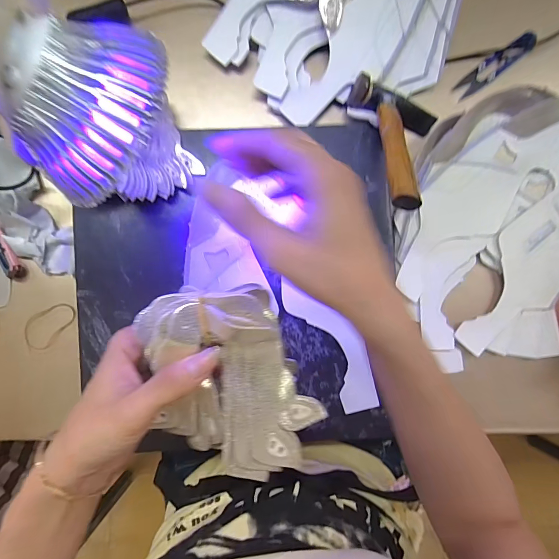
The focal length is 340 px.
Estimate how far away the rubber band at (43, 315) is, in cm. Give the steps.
Edges: (27, 346), (69, 304)
Physical size ≈ 6.0 cm
Size in pixels = √((69 - 27)² + (346 - 304)²) = 59 px
Depth = focal length × physical size / size in pixels = 340 × 6.0 / 59 = 34.6 cm
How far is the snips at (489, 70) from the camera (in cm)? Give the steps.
Edges: (459, 99), (536, 37)
Physical size ≈ 10.8 cm
Size in pixels = √((536 - 459)² + (99 - 37)²) = 99 px
Depth = focal length × physical size / size in pixels = 340 × 10.8 / 99 = 37.1 cm
